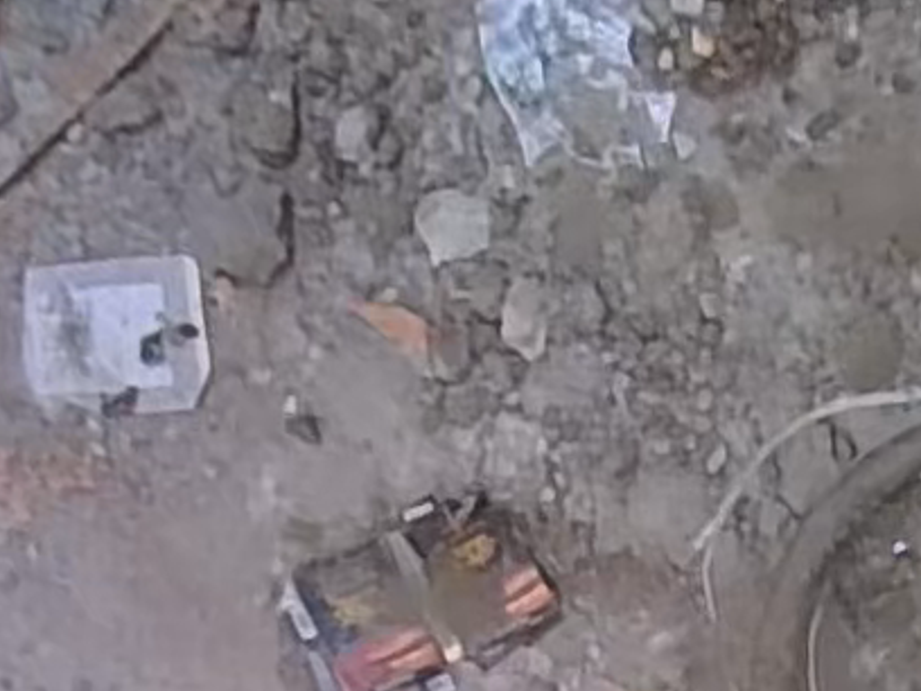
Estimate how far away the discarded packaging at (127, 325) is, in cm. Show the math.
Endpoints: (21, 346), (210, 346)
Actual size ≈ 11.2 cm
Size in the image = 210 - 21 = 189 px
Focal length ≈ 1440 px
Depth = focal length × actual size / size in the image = 1440 × 11.2 / 189 = 85.3 cm
